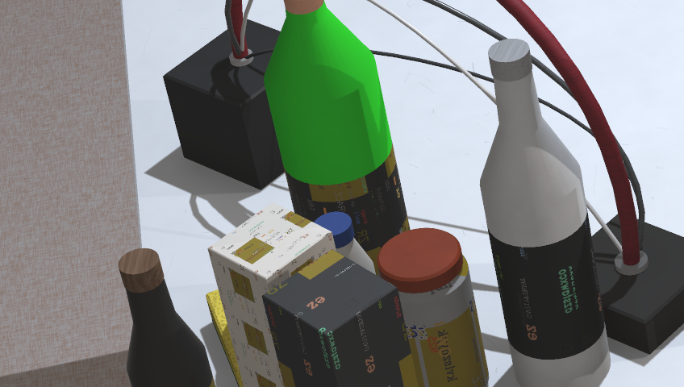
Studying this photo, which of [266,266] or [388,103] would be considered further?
[388,103]

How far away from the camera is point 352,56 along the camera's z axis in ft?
6.855

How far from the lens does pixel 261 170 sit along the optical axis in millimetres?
2396

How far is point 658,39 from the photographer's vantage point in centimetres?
248.4

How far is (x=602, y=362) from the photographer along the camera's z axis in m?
2.116

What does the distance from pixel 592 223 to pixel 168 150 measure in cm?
42.0

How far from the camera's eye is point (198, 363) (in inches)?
78.85

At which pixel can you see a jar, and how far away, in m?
[436, 307], 2.059 m

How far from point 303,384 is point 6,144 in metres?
1.913

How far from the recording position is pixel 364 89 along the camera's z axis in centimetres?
209.5

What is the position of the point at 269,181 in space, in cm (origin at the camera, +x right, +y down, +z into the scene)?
(-6.3, -1.0, 240.9)

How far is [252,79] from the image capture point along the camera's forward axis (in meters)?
2.379

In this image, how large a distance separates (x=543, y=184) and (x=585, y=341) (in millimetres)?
153

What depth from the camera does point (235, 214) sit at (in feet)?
7.824

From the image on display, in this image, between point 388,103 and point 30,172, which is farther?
point 30,172

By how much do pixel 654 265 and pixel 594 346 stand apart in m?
0.106

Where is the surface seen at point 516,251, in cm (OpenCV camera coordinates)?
(13.0, 4.3, 203.5)
